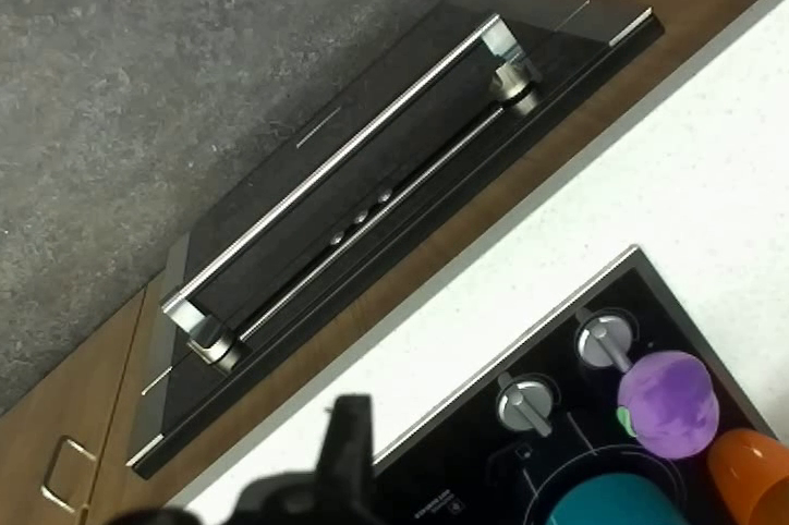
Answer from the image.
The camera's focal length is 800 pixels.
Does the width of the purple ball at <667, 398> exceed 10 cm? Reply YES or NO. -> NO
please estimate depth for the black cooktop at <463, 472> -> ~60.2 cm
